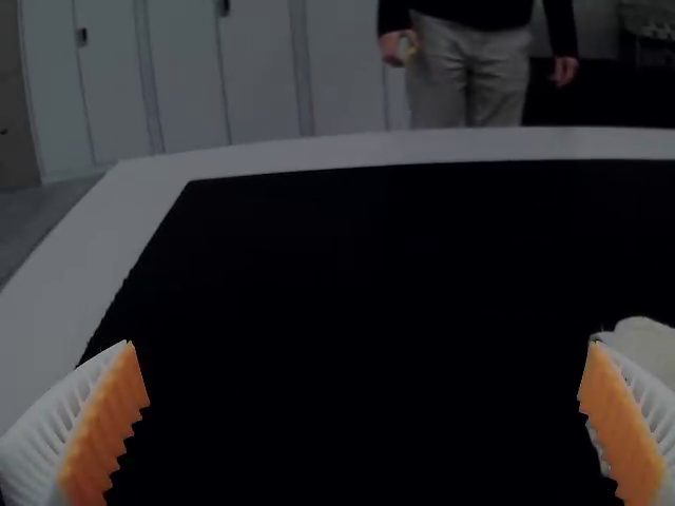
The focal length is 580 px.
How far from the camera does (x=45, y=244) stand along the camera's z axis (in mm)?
728

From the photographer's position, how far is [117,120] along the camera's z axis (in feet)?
10.830

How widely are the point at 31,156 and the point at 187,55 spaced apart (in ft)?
4.424

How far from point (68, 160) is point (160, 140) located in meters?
0.724

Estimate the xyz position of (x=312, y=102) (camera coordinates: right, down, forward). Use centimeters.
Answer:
(-33.1, -96.3, 336.3)

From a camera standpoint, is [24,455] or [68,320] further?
[68,320]

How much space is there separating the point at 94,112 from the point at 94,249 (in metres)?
3.073

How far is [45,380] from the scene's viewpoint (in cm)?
44.7

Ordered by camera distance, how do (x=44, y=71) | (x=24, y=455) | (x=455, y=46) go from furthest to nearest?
(x=44, y=71) > (x=455, y=46) > (x=24, y=455)

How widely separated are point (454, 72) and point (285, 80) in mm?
1976

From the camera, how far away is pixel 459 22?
146.2cm

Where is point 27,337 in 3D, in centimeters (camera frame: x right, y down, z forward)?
(-36.0, 7.9, 51.0)

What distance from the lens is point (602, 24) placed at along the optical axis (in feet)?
11.759

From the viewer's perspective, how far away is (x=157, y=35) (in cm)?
306.8

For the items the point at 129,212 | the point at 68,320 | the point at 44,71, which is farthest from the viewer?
the point at 44,71

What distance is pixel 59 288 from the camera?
60.1 centimetres

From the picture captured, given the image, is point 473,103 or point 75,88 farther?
point 75,88

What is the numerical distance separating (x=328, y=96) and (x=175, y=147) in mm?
1014

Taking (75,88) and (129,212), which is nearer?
(129,212)

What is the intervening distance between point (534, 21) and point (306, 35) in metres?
1.597

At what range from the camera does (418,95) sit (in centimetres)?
159.5

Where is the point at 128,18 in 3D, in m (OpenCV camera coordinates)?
(-1.477, -1.511, 2.989)

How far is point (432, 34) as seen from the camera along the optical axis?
148.7 centimetres
